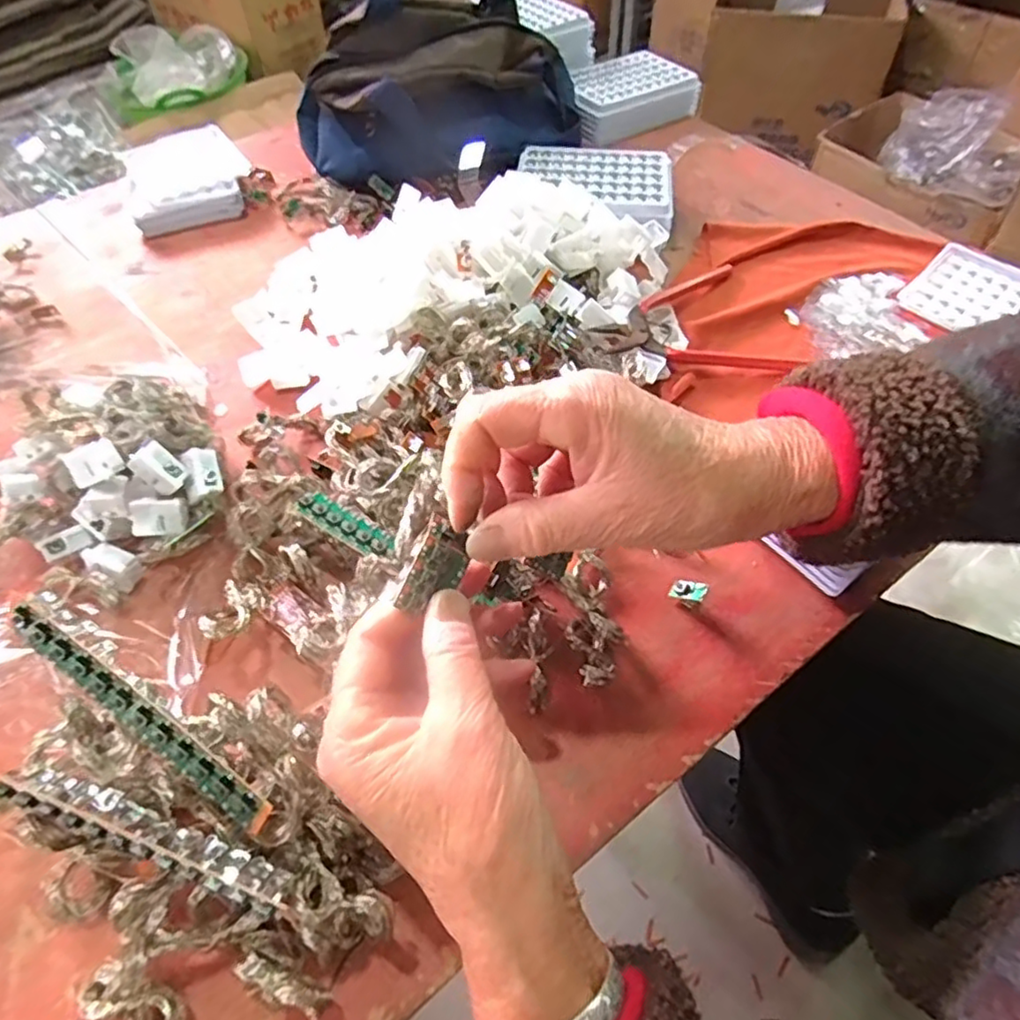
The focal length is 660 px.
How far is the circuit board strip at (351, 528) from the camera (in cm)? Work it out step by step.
Edges: (299, 500), (394, 552)
Actual size ≈ 5.6 cm
Size in pixels = √((394 − 299)² + (552 − 500)²) = 108 px
Distance = focal length × actual size ÷ size in pixels = 660 × 5.6 ÷ 108 = 34.2 cm
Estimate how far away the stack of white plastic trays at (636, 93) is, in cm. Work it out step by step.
Edges: (580, 123), (700, 79)
Actual size ≈ 12.8 cm
Size in pixels = √((700 − 580)² + (123 − 79)²) = 128 px
Distance = focal length × actual size ÷ size in pixels = 660 × 12.8 ÷ 128 = 66.0 cm
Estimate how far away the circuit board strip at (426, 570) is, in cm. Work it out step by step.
Edges: (445, 519), (399, 610)
Actual size ≈ 3.9 cm
Size in pixels = √((445 − 399)² + (610 − 519)²) = 102 px
Distance = focal length × actual size ÷ size in pixels = 660 × 3.9 ÷ 102 = 25.2 cm
